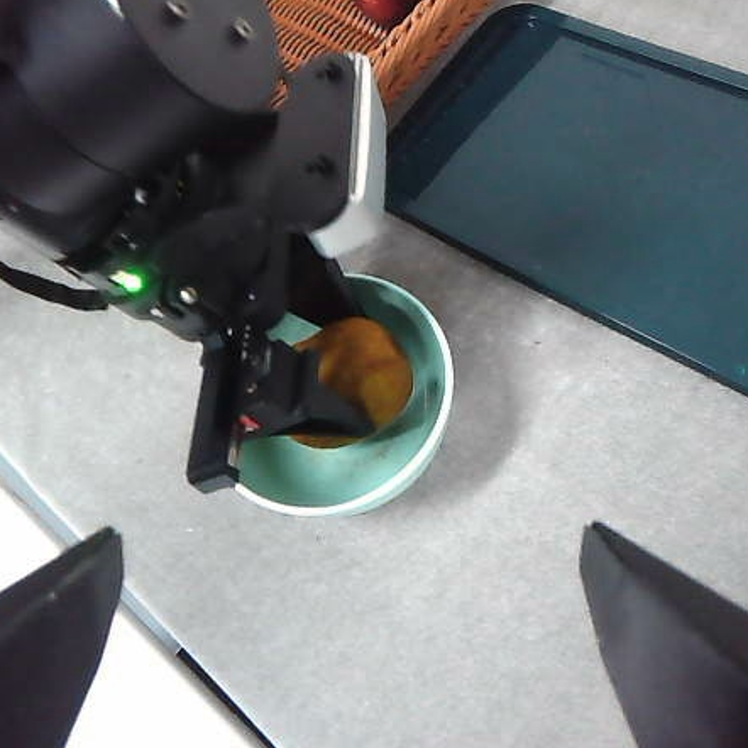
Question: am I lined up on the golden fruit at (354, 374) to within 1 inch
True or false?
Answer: false

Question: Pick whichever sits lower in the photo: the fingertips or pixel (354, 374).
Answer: The fingertips.

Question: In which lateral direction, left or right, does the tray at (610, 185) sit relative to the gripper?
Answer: right

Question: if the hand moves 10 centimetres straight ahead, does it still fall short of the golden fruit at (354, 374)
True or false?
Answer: true

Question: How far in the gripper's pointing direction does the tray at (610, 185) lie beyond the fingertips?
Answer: Approx. 31.1 centimetres.

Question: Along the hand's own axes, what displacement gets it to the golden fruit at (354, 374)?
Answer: 0.1 centimetres right, 5.1 centimetres down, 20.5 centimetres forward.

